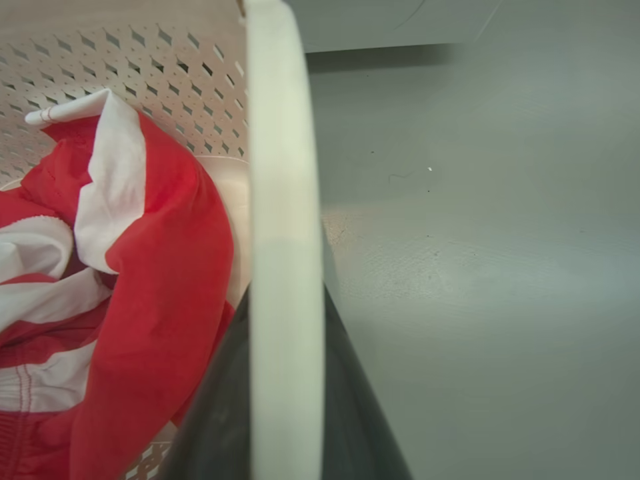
(1) Distance of pixel (x=141, y=130) from the lens? Use a full sentence.
Solution: Relative to the camera, pixel (x=141, y=130) sits at a depth of 6.7 inches.
(2) Pixel (x=211, y=130) — depth? Use a full sentence.
Solution: Pixel (x=211, y=130) is at a depth of 7.4 inches.
(3) Does pixel (x=148, y=435) fall at a range of less than 6.8 inches from the camera?
Solution: Yes.
(4) If I'm looking through this camera, how far away is pixel (x=488, y=55)? Use a full sentence.
Solution: The z-distance from the camera to pixel (x=488, y=55) is 8.7 inches.
(5) How far from the camera would you say pixel (x=31, y=30) is? Use a full sentence.
Solution: Pixel (x=31, y=30) lies at roughly 5.5 inches from the camera.
(6) Find the distance between pixel (x=137, y=113) and the camera. Use a full sentence.
Solution: The picture puts pixel (x=137, y=113) at a depth of 6.8 inches.
(7) the depth at pixel (x=459, y=225)? Use a full sentence.
Solution: The distance between the camera and pixel (x=459, y=225) comes out to 7.9 inches.
(8) how far pixel (x=141, y=130) from pixel (x=488, y=55)
Use a full sentence.
Solution: The actual distance between pixel (x=141, y=130) and pixel (x=488, y=55) is close to 8.4 inches.
